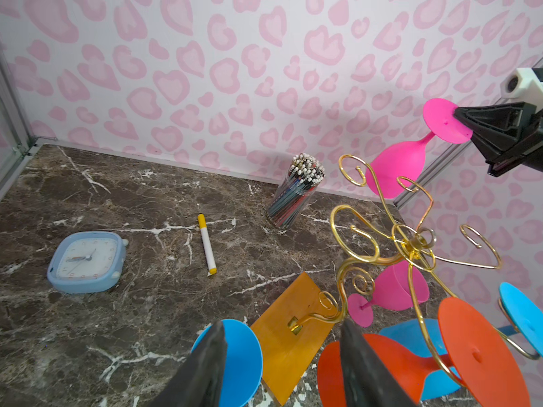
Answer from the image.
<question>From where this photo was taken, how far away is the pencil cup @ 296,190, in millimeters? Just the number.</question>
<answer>528</answer>
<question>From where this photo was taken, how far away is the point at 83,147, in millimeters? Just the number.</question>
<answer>569</answer>
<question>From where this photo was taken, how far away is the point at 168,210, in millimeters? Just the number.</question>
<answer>540</answer>
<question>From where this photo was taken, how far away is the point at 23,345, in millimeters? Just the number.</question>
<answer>331</answer>
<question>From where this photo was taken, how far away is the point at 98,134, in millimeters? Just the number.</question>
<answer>574</answer>
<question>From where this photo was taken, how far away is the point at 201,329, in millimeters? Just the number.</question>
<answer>416</answer>
